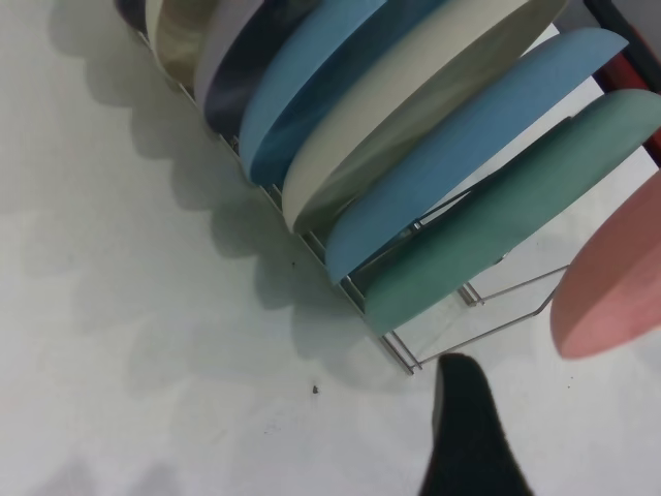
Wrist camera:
From where the picture was taken, the spot at (x=51, y=458) is about 28 centimeters away.
From the lens, the spot at (x=207, y=97) is about 30 centimeters away.
The difference in camera distance, the spot at (x=545, y=390) minus the spot at (x=348, y=157), is 18 centimeters.
Between the spot at (x=5, y=147) and the spot at (x=569, y=131), the distance is 27 centimeters.
The spot at (x=569, y=131) has a depth from the camera of 28 centimeters.
